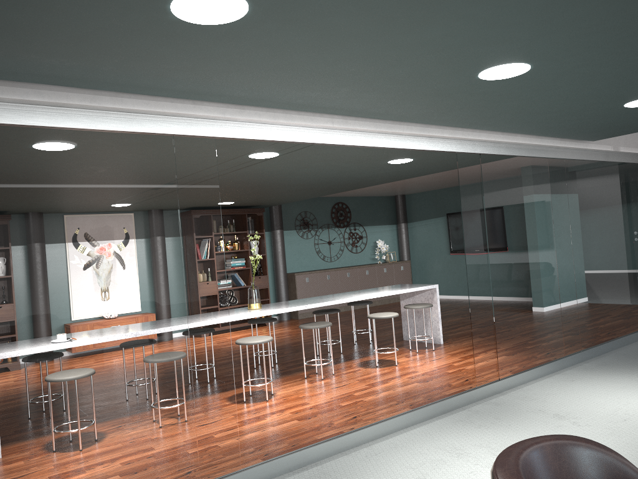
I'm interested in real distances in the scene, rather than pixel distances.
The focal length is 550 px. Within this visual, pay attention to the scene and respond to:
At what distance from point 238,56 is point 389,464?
2.30 m

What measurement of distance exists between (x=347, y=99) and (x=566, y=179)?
3.02 metres

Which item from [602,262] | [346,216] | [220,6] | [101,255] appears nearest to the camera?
[220,6]

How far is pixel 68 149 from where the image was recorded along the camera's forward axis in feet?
8.27

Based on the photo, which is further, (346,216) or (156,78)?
(346,216)

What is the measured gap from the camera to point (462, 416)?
3.83 meters

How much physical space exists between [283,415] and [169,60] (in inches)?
113

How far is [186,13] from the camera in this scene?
1.76 metres

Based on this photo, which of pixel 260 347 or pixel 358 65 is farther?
pixel 260 347

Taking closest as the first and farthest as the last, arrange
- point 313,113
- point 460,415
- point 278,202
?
point 313,113 → point 460,415 → point 278,202

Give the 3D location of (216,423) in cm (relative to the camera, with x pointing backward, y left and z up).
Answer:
(-289, 54, -96)

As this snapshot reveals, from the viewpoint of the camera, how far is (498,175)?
450cm

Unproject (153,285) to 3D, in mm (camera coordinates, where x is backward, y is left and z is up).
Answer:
(-2720, 814, -228)

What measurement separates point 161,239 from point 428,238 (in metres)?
9.27

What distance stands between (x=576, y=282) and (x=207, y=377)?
3.73m

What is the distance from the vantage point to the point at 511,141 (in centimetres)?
448

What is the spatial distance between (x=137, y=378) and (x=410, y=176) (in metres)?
4.95

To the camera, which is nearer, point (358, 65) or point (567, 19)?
point (567, 19)

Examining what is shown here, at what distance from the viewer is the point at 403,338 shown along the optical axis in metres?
6.95

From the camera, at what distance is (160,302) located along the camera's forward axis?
2.74 metres

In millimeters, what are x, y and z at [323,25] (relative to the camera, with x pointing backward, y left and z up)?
(-1979, -17, 764)

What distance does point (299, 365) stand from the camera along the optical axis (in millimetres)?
5910

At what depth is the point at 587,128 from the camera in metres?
4.49
